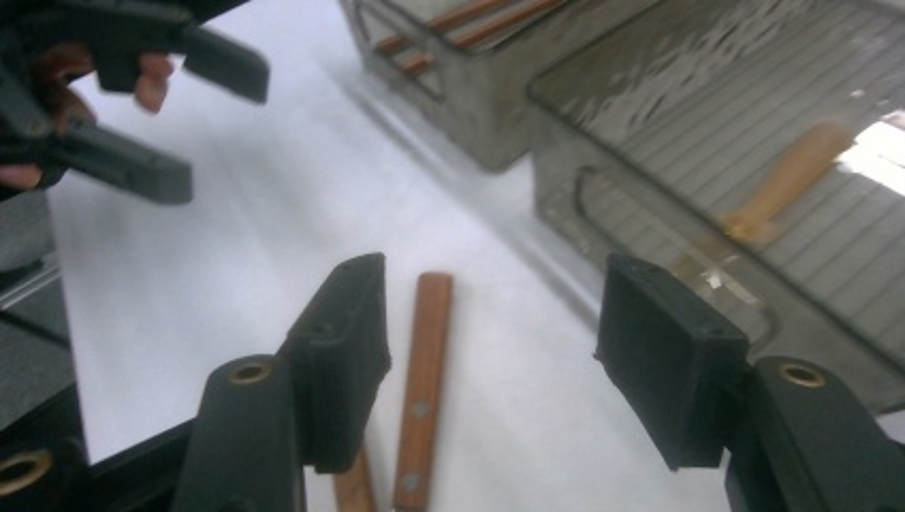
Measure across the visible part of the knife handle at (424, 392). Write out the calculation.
Physical size ≈ 1.4 cm
Edge pixels: (406, 390), (440, 394)
Size in the image = √((440 - 406)² + (394 - 390)²) = 34 px
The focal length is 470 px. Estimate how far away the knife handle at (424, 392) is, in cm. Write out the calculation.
Distance = focal length · physical size / size in the image = 470 · 1.4 / 34 = 19.4 cm
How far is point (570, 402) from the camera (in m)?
0.189
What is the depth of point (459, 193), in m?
0.255
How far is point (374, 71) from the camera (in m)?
0.311
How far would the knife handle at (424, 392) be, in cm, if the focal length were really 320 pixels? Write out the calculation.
Distance = focal length · physical size / size in the image = 320 · 1.4 / 34 = 13.2 cm
